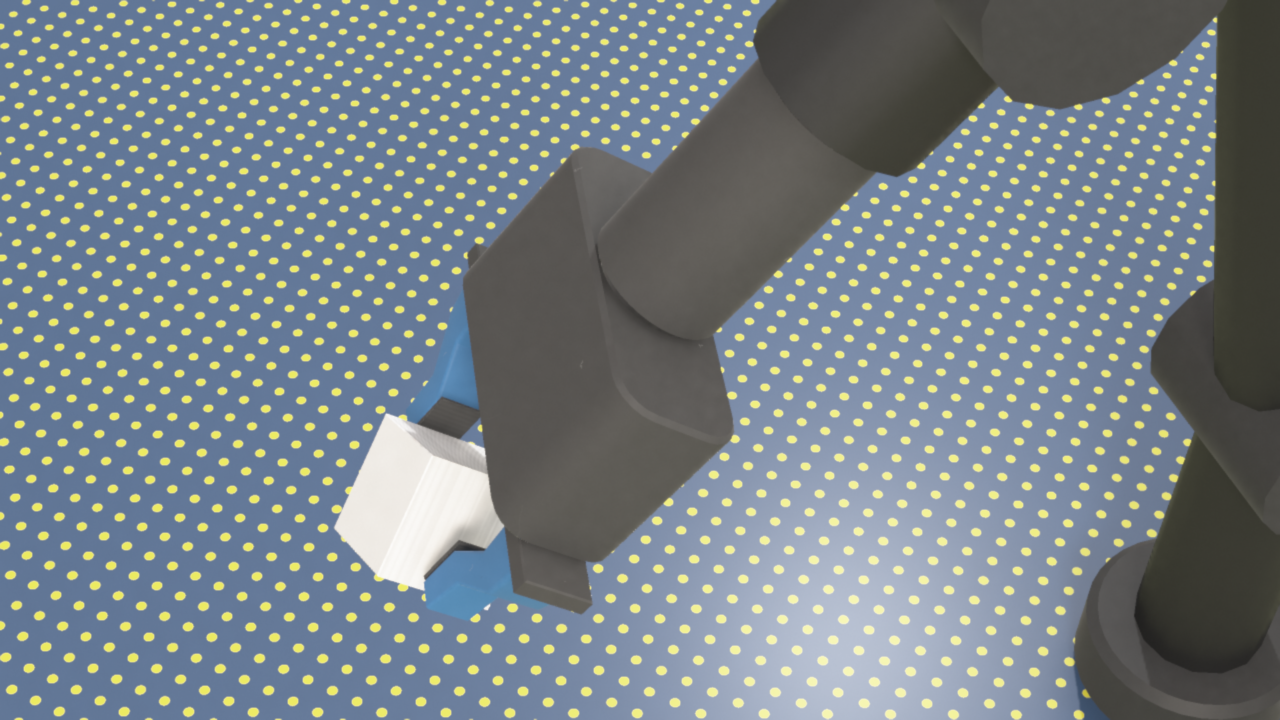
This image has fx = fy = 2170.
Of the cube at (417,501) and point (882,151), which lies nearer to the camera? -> point (882,151)
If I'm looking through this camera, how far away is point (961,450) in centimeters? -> 98.2
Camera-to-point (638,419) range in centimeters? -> 53.2
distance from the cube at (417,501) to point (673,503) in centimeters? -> 36.5
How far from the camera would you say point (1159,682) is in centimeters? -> 86.1
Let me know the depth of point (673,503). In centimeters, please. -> 95.7
